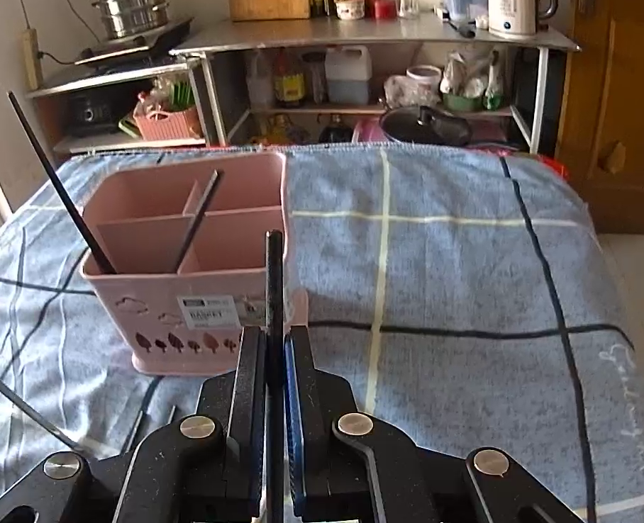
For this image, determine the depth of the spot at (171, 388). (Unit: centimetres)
32.1 cm
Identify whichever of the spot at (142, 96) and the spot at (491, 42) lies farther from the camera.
the spot at (142, 96)
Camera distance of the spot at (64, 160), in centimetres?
150.3 cm
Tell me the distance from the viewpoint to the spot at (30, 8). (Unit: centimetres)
115.2 cm
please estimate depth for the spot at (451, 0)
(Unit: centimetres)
116.1 cm
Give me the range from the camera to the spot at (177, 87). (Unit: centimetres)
129.1 cm
